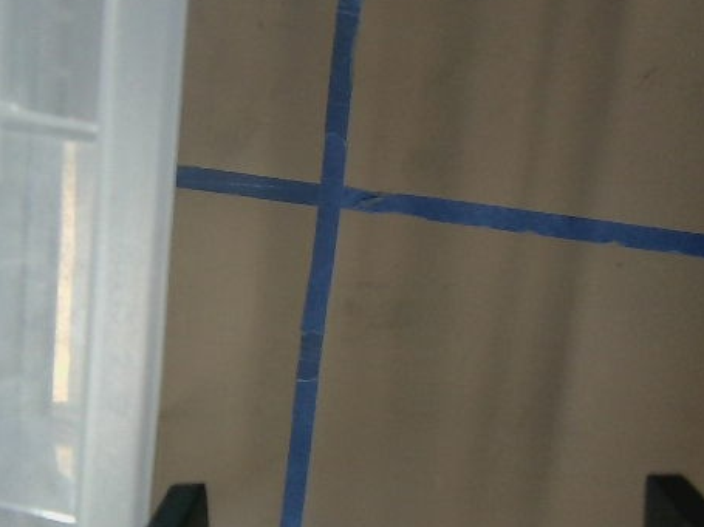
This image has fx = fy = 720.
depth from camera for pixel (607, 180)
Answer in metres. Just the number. 0.296
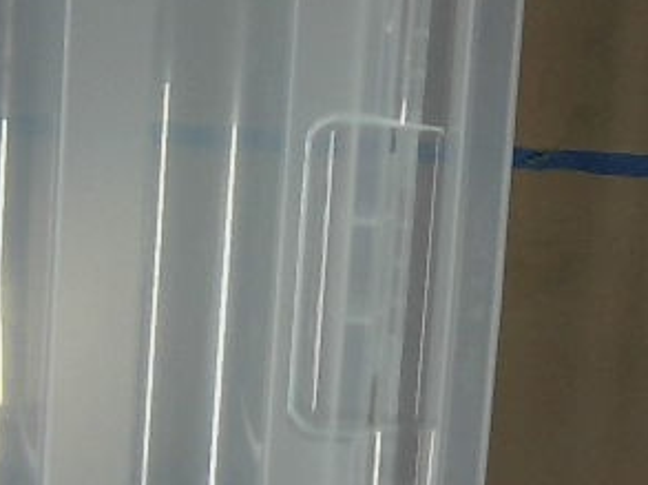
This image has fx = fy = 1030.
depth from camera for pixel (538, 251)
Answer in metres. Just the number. 0.452
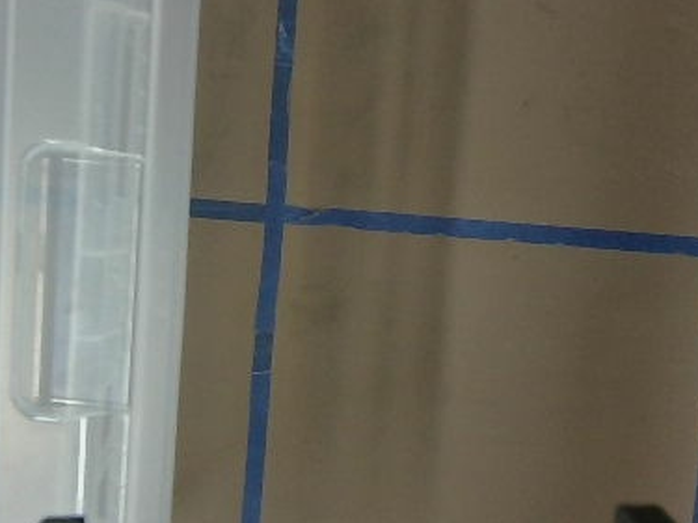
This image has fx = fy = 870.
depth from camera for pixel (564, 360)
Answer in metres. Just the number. 0.461
